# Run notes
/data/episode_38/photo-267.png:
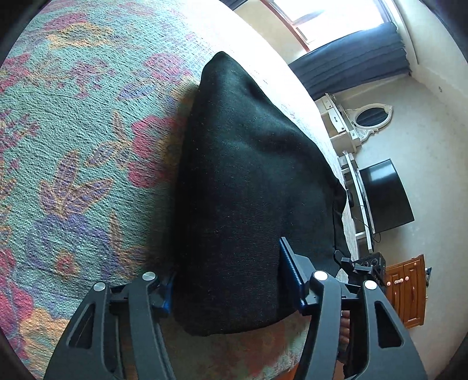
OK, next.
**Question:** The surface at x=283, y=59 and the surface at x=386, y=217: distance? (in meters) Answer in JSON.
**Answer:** {"estimate_m": 2.75}

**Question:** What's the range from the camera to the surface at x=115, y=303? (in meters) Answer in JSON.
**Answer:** {"estimate_m": 0.06}

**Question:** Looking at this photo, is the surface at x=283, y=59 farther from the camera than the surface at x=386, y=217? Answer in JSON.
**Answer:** {"estimate": true}

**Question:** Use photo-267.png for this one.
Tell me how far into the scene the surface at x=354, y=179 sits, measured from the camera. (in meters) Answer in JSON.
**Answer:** {"estimate_m": 1.71}

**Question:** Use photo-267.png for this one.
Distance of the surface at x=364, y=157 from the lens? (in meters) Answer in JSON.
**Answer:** {"estimate_m": 1.99}

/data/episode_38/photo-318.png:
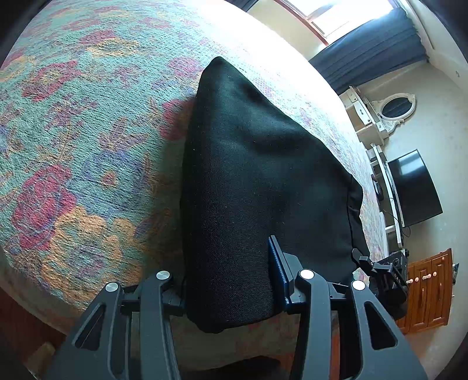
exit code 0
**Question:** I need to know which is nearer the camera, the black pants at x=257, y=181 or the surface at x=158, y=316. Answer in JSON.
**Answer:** {"estimate": "surface at x=158, y=316"}

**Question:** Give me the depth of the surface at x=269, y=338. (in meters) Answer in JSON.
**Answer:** {"estimate_m": 0.15}

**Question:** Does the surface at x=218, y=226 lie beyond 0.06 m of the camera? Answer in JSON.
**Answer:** {"estimate": true}

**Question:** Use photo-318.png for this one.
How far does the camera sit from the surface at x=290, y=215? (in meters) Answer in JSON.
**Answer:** {"estimate_m": 0.17}

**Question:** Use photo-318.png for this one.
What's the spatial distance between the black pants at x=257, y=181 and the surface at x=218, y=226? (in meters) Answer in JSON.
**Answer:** {"estimate_m": 0.06}

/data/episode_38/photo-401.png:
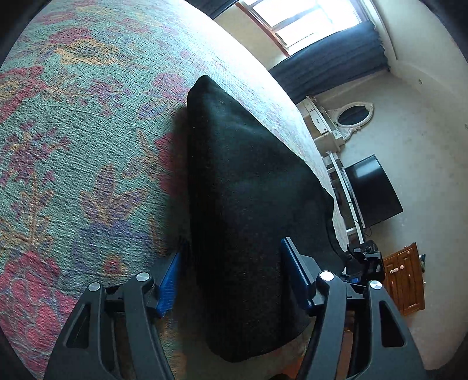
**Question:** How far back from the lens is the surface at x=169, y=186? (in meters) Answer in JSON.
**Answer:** {"estimate_m": 0.14}

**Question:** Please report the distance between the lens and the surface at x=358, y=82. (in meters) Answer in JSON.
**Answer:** {"estimate_m": 2.31}

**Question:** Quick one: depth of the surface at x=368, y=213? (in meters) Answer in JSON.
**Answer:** {"estimate_m": 1.52}

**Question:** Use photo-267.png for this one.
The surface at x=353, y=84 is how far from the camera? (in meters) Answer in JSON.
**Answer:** {"estimate_m": 2.20}

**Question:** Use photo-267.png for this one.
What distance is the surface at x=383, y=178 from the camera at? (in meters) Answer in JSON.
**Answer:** {"estimate_m": 1.53}

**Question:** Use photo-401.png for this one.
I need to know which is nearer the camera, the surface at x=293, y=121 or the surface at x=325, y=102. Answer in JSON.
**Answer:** {"estimate": "surface at x=293, y=121"}

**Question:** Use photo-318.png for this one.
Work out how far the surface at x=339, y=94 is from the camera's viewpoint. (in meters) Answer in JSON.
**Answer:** {"estimate_m": 2.38}

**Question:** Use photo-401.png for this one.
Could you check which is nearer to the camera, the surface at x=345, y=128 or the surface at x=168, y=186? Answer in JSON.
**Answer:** {"estimate": "surface at x=168, y=186"}

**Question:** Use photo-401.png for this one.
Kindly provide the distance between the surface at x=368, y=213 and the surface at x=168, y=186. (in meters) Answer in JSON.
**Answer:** {"estimate_m": 2.03}

